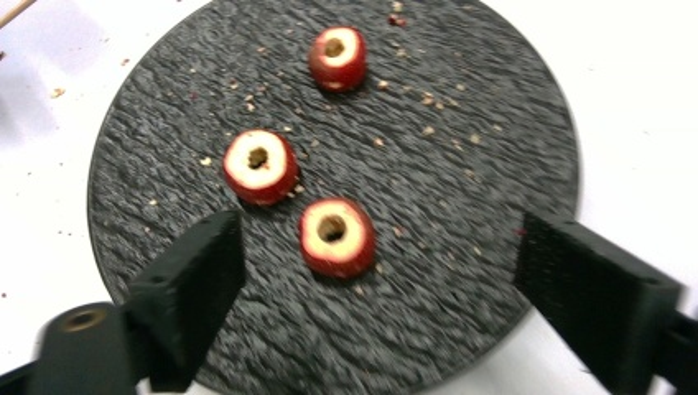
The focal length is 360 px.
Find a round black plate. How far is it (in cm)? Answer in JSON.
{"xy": [460, 165], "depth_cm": 15.7}
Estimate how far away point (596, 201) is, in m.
0.16
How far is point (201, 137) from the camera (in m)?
0.17
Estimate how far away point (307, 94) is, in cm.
17.9
